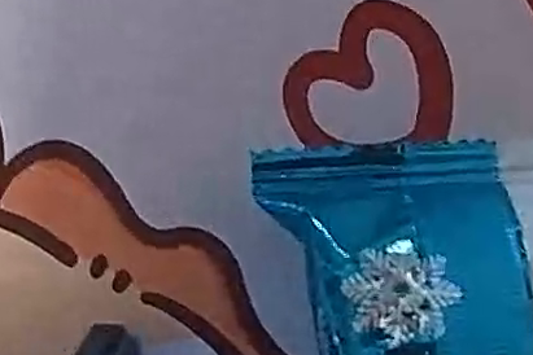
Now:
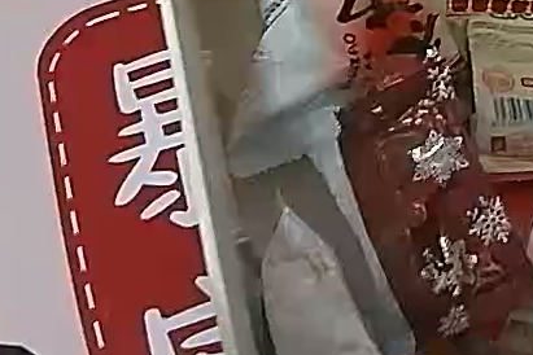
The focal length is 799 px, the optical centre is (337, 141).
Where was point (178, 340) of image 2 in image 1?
out of view
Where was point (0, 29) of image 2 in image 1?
out of view
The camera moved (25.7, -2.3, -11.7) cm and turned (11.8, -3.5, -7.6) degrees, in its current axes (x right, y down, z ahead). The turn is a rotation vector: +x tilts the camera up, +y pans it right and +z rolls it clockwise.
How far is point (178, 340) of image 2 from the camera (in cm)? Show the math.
Same point in image 1: out of view, so can't triangulate
Depth by eye ≈ 24.2 cm
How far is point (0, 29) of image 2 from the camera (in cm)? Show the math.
Same point in image 1: out of view, so can't triangulate
Depth by eye ≈ 29.4 cm
